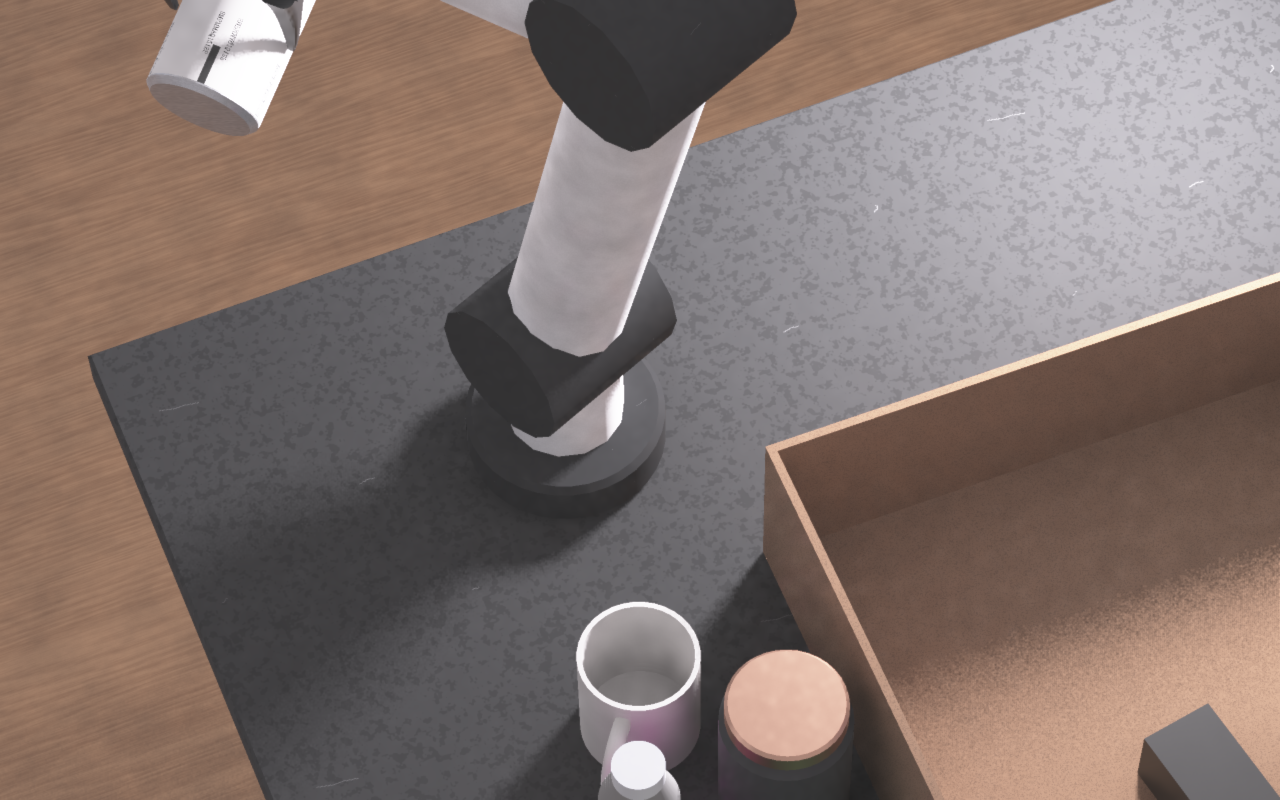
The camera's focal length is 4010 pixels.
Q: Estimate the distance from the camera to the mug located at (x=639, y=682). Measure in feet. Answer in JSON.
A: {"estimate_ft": 7.8}
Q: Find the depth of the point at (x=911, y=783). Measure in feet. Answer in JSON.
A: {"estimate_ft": 7.4}
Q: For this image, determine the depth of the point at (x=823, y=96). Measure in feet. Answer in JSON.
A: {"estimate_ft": 12.4}
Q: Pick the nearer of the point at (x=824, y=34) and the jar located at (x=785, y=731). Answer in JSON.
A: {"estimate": "jar located at (x=785, y=731)"}
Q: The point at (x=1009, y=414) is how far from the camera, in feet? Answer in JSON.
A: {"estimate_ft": 7.8}
